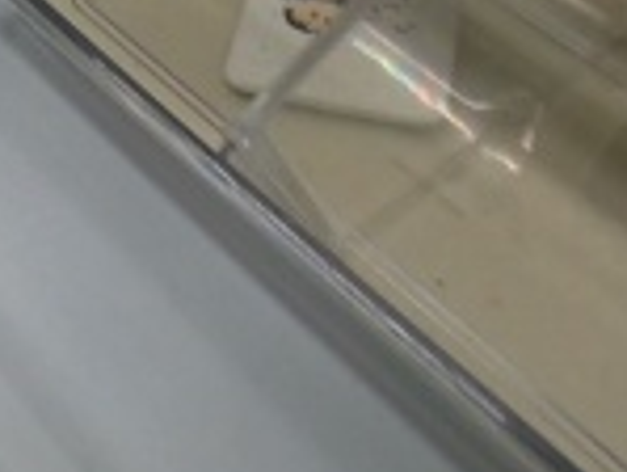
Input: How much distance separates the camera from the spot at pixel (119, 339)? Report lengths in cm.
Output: 20.9
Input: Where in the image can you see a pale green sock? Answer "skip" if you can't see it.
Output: skip
